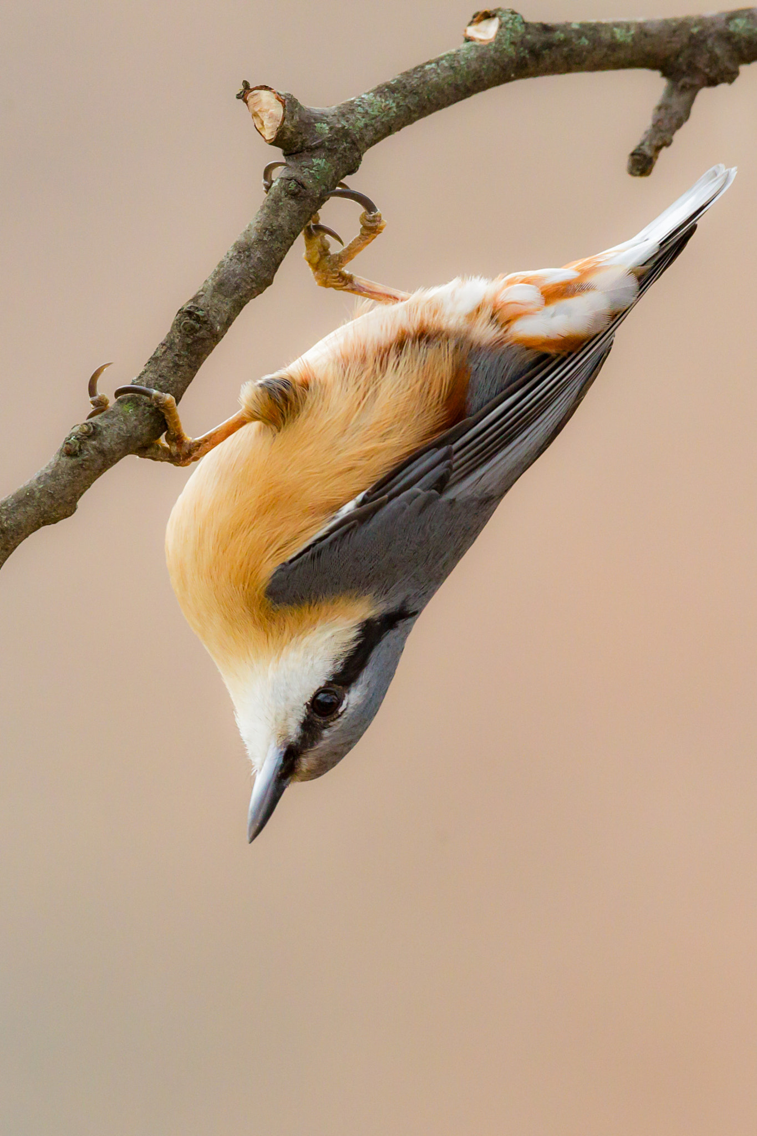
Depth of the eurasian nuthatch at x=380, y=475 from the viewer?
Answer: ~22.9 cm
